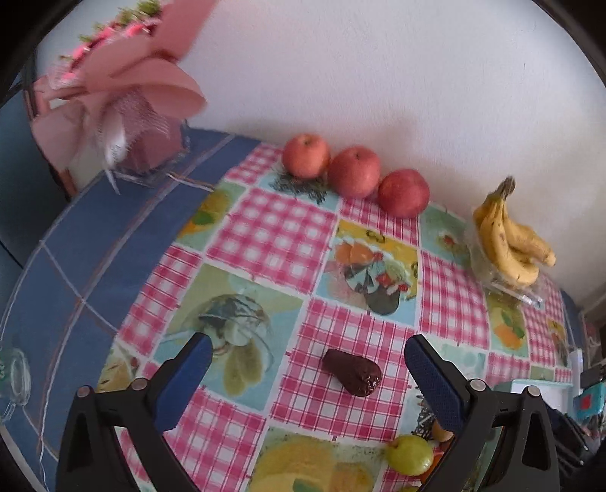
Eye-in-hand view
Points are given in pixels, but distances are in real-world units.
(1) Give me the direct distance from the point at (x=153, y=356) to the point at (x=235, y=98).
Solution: Somewhere around 42.2 centimeters.
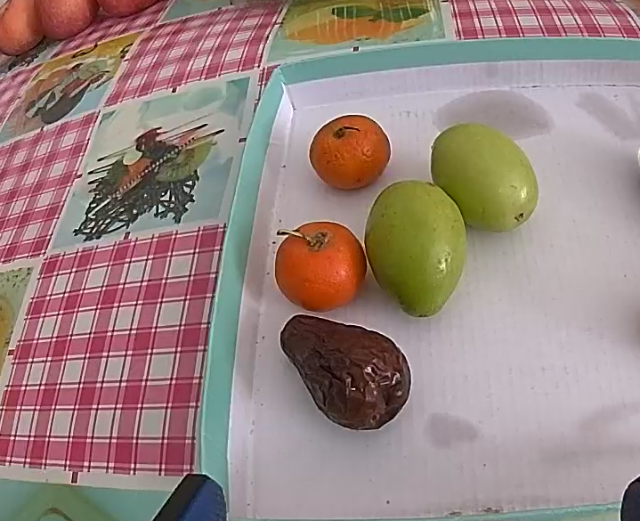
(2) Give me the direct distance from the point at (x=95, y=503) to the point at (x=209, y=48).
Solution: Somewhere around 30.8 centimeters.
